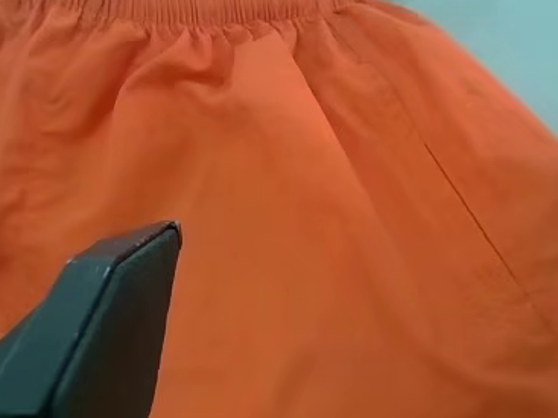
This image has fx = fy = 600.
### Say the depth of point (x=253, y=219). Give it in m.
0.223 meters

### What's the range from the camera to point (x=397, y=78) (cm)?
25.8 centimeters

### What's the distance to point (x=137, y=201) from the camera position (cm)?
22.7 centimeters

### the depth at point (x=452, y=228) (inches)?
8.2 inches

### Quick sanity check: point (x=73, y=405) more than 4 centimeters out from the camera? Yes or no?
Yes

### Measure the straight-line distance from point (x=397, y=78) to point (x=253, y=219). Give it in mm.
93 millimeters

